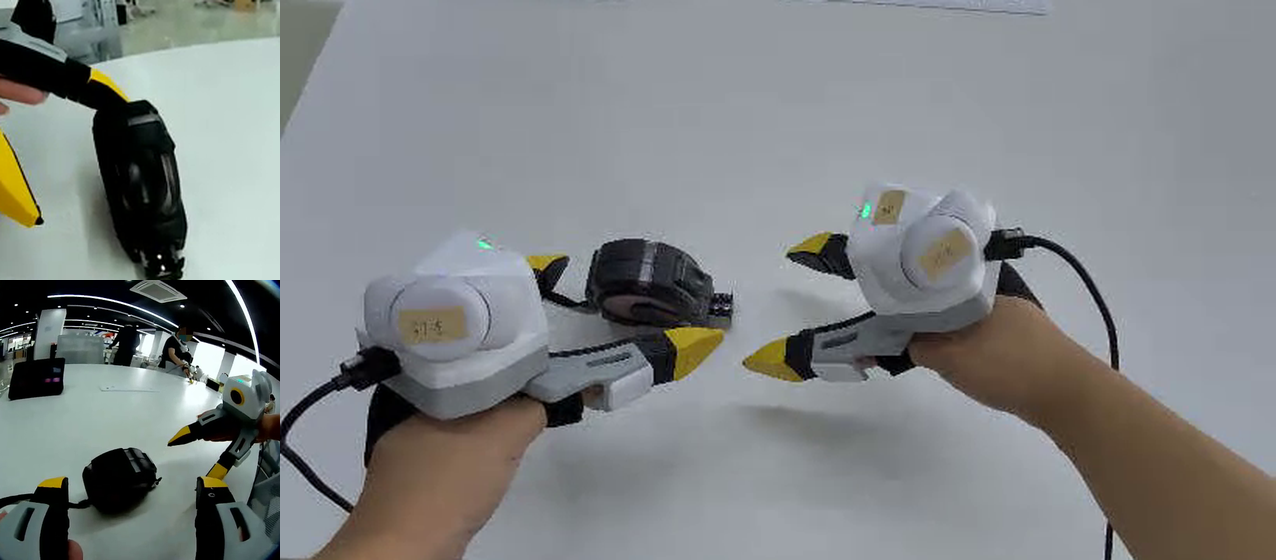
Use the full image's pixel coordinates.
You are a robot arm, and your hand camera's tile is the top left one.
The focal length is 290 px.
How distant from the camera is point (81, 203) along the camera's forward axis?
238mm

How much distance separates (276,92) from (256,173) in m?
0.17

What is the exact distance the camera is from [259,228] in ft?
0.63

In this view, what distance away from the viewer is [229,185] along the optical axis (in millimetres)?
232

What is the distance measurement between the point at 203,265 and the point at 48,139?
8.96 inches

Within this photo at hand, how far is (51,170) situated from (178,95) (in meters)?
0.19

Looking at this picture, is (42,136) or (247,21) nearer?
(42,136)

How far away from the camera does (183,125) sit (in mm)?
315

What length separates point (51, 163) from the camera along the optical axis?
0.946 feet

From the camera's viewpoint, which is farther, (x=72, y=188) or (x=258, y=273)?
(x=72, y=188)

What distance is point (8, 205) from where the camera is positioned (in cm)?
10.9

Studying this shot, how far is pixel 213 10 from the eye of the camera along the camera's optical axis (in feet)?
12.15

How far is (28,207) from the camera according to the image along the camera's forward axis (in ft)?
0.35

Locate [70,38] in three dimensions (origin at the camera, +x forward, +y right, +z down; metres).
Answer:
(0.952, -0.243, -0.351)

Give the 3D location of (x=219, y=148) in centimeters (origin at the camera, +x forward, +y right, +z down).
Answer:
(27.4, 7.6, 0.8)

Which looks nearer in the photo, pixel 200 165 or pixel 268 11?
pixel 200 165

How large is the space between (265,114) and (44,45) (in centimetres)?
24.5
